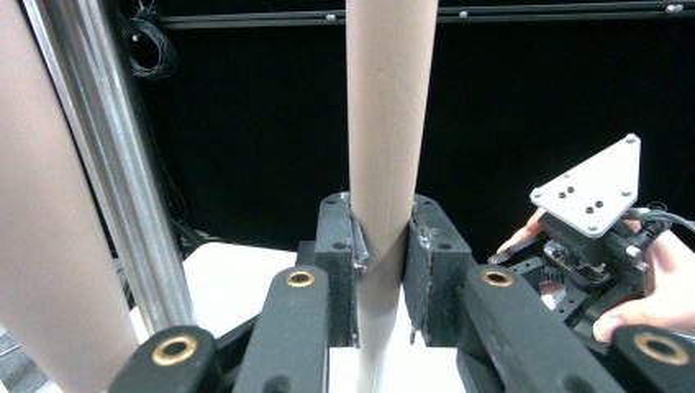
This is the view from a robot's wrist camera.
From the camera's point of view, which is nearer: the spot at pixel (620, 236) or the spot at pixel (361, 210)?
Should be the spot at pixel (361, 210).
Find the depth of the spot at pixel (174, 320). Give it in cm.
That's 12.5 centimetres.
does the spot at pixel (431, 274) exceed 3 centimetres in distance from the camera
yes
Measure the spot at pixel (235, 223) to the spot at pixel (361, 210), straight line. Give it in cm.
Approximately 148.4 centimetres.
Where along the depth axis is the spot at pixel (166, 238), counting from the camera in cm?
11.7 centimetres, roughly.
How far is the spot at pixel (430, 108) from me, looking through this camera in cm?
About 109.0 centimetres.
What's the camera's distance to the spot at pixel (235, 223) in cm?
Approximately 149.0 centimetres.
